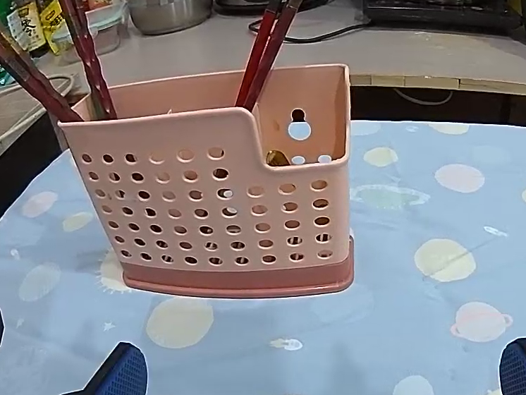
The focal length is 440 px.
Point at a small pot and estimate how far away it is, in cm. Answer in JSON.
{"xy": [166, 1], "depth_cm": 71.2}
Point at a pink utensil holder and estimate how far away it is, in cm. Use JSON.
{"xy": [193, 208], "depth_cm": 26.5}
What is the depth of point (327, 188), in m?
0.259
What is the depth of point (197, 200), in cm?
26.1
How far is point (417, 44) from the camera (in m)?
0.622
